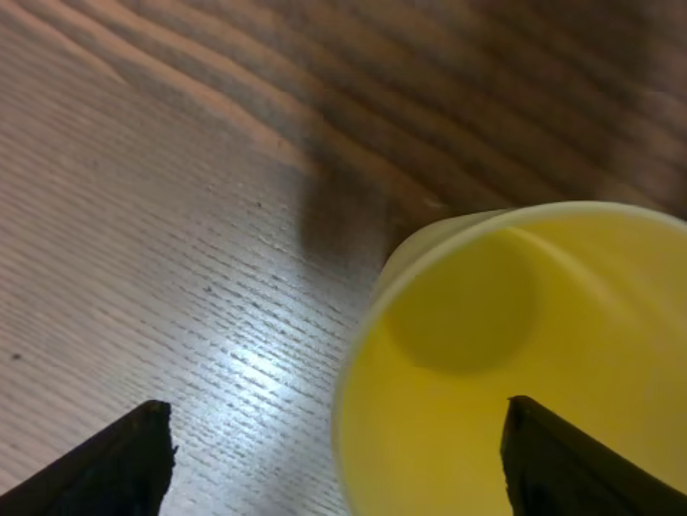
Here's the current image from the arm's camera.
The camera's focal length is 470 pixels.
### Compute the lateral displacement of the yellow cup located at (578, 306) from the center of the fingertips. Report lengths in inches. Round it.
right: 3 inches

